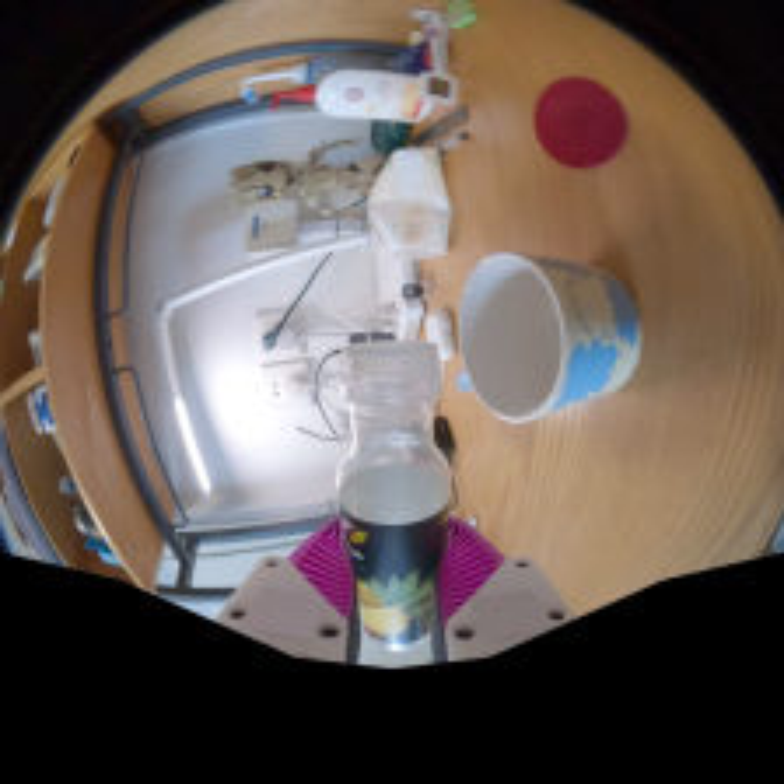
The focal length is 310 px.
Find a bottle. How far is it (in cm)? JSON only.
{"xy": [393, 477], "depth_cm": 9.8}
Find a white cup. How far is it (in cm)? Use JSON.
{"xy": [537, 337], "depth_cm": 17.4}
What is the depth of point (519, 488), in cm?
27.0
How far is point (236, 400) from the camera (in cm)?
50.1
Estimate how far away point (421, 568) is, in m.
0.104
